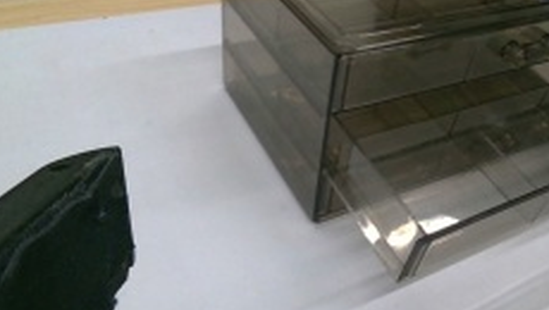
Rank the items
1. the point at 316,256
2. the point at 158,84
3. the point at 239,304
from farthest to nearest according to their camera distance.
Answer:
the point at 158,84
the point at 316,256
the point at 239,304

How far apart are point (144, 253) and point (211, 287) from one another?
3.8cm

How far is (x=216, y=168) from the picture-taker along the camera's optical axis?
30.2cm

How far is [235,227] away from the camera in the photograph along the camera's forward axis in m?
0.271

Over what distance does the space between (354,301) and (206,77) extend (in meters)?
0.196

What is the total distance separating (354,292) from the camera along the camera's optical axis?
24.3 cm

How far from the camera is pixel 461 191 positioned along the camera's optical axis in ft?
0.947

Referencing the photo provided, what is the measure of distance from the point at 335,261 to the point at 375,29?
0.372 ft

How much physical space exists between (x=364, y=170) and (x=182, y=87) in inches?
6.96

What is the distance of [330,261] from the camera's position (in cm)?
25.6

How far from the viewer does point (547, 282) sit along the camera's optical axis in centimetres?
24.8

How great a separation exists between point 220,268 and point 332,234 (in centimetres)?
6.0

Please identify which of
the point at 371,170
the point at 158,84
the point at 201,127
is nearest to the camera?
the point at 371,170

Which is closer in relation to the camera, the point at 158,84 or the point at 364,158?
the point at 364,158

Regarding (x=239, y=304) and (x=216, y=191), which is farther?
(x=216, y=191)

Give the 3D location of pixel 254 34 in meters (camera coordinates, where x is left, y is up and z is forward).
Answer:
(0.010, 0.065, 0.284)

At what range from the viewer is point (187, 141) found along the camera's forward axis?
1.043ft

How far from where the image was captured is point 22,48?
0.382 m

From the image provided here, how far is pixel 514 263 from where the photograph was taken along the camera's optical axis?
0.257 meters

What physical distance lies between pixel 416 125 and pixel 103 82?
8.33 inches

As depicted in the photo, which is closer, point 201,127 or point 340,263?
point 340,263

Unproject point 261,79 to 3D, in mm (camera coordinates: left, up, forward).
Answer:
(6, 41, 290)

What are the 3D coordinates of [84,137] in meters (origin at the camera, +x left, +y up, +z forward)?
(0.109, 0.010, 0.317)
